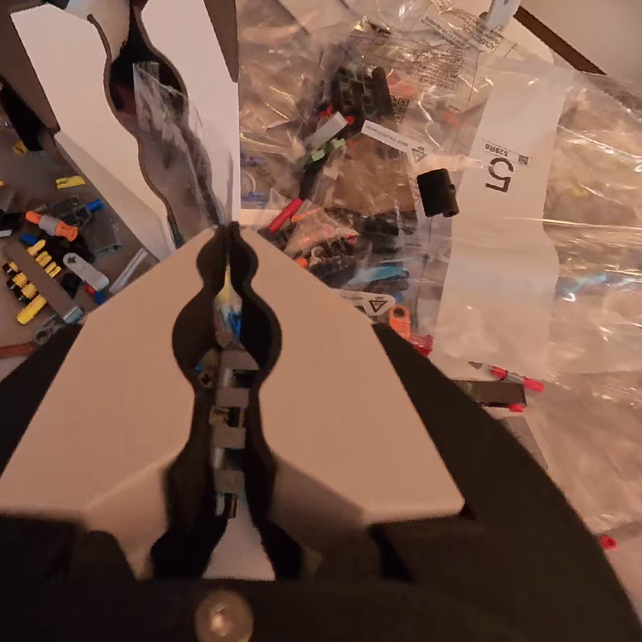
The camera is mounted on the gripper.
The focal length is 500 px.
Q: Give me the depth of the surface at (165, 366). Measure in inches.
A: 3.2in
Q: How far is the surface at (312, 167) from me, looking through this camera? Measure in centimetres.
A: 25.2cm
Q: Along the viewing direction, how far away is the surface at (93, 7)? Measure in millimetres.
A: 162mm
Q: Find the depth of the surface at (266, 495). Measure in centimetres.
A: 7.7cm
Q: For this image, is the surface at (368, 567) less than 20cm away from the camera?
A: yep
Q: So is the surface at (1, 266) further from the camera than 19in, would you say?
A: nope
